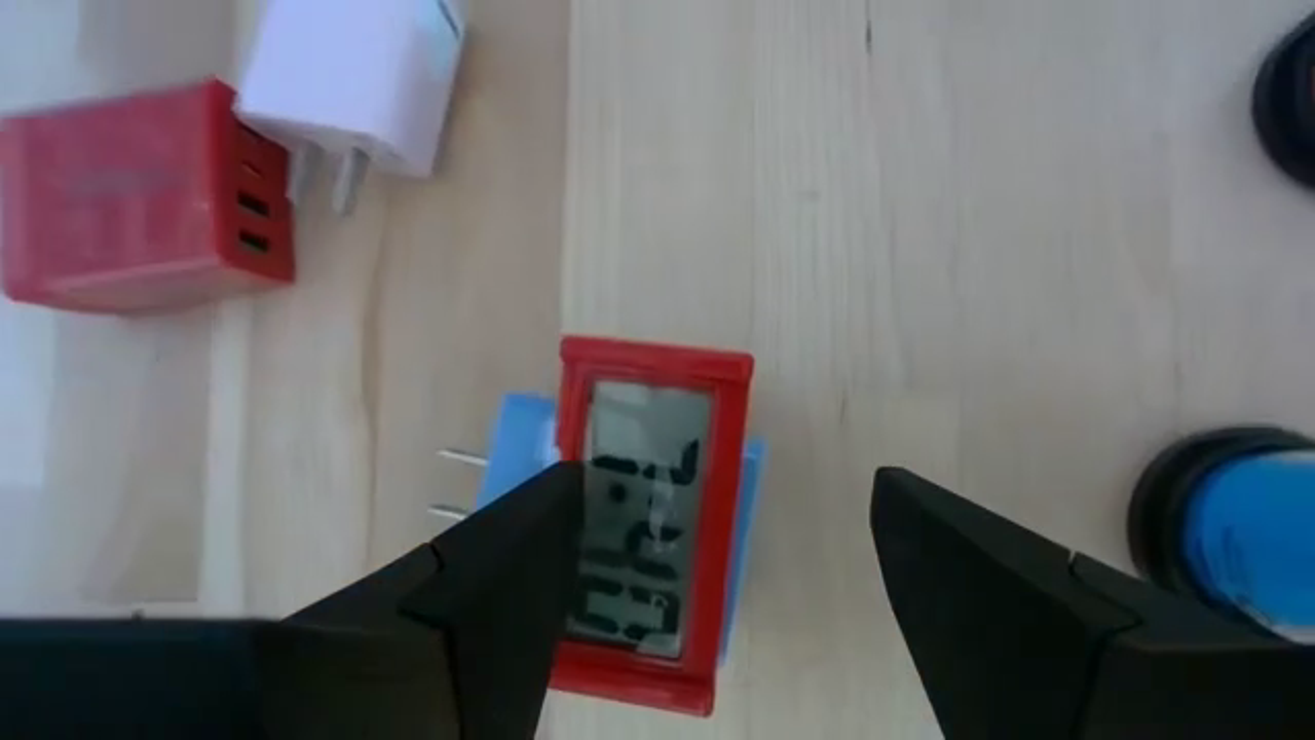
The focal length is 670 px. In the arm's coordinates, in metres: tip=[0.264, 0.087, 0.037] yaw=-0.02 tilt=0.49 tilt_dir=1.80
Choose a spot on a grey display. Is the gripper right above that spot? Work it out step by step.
Grey display: pixel (656, 523)
Spot straight below the gripper: (726, 491)
Offset right in the image ≈ -0.012 m
Offset up in the image ≈ -0.006 m
Image right, in the arm's axes = (cos(yaw), sin(yaw)) = (cos(-0.02), sin(-0.02)) = (1.000, -0.020)
Image up, in the arm's axes = (-sin(yaw), cos(yaw)) = (0.020, 1.000)
Move = offset right × image right + offset up × image up = -0.012 × (1.000, -0.020) + (-0.006) × (0.020, 1.000) = (-0.012, -0.006) m
New position = tip + move = (0.264, 0.087) + (-0.012, -0.006) = (0.252, 0.081) m
Distance to move = √((-0.012)² + (-0.006)²) = 0.013 m
Lined up (within 0.02 m)? 0.013 < 0.02, so yes
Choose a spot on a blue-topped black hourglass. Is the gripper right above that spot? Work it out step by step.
Blue-topped black hourglass: pixel (1233, 539)
Spot straight below the gripper: (726, 491)
Offset right in the image ≈ 0.098 m
Offset up in the image ≈ -0.011 m
Image right, in the arm's axes = (cos(yaw), sin(yaw)) = (cos(-0.02), sin(-0.02)) = (1.000, -0.020)
Image up, in the arm's axes = (-sin(yaw), cos(yaw)) = (0.020, 1.000)
Move = offset right × image right + offset up × image up = 0.098 × (1.000, -0.020) + (-0.011) × (0.020, 1.000) = (0.098, -0.013) m
New position = tip + move = (0.264, 0.087) + (0.098, -0.013) = (0.362, 0.074) m
Distance to move = √(0.098² + (-0.013)²) = 0.099 m
Lined up (within 0.02 m)? 0.099 ≥ 0.02, so no
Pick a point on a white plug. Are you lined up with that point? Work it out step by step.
White plug: pixel (352, 93)
Spot straight below the gripper: (726, 491)
Offset right in the image ≈ -0.082 m
Offset up in the image ≈ 0.086 m
Image right, in the arm's axes = (cos(yaw), sin(yaw)) = (cos(-0.02), sin(-0.02)) = (1.000, -0.020)
Image up, in the arm's axes = (-sin(yaw), cos(yaw)) = (0.020, 1.000)
Move = offset right × image right + offset up × image up = -0.082 × (1.000, -0.020) + 0.086 × (0.020, 1.000) = (-0.080, 0.088) m
New position = tip + move = (0.264, 0.087) + (-0.080, 0.088) = (0.184, 0.175) m
Distance to move = √((-0.080)² + 0.088²) = 0.119 m
Lined up (within 0.02 m)? 0.119 ≥ 0.02, so no
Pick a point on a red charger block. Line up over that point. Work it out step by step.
Red charger block: pixel (142, 196)
Spot straight below the gripper: (726, 491)
Offset right in the image ≈ -0.132 m
Offset up in the image ≈ 0.065 m
Image right, in the arm's axes = (cos(yaw), sin(yaw)) = (cos(-0.02), sin(-0.02)) = (1.000, -0.020)
Image up, in the arm's axes = (-sin(yaw), cos(yaw)) = (0.020, 1.000)
Move = offset right × image right + offset up × image up = -0.132 × (1.000, -0.020) + 0.065 × (0.020, 1.000) = (-0.131, 0.068) m
New position = tip + move = (0.264, 0.087) + (-0.131, 0.068) = (0.133, 0.155) m
Distance to move = √((-0.131)² + 0.068²) = 0.148 m
Lined up before moving (within 0.02 m)? 0.148 ≥ 0.02, so no
